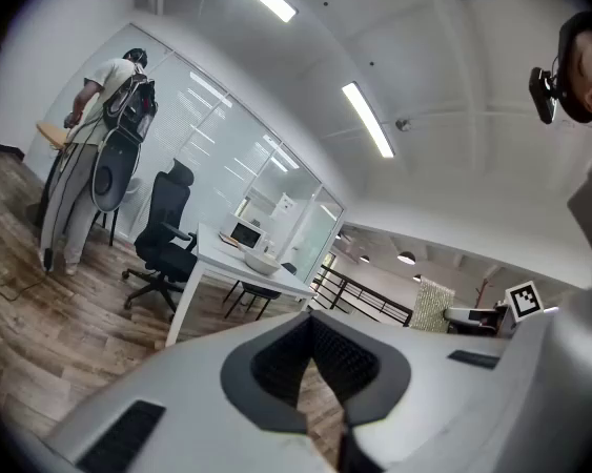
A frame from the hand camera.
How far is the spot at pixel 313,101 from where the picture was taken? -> Around 2127 millimetres
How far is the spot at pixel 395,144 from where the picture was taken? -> Around 2318 millimetres
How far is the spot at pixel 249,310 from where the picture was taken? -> Around 2077 millimetres
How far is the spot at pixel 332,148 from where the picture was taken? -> Around 3001 millimetres
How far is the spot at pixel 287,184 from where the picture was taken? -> Around 2733 millimetres
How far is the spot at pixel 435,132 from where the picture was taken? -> Around 1627 millimetres
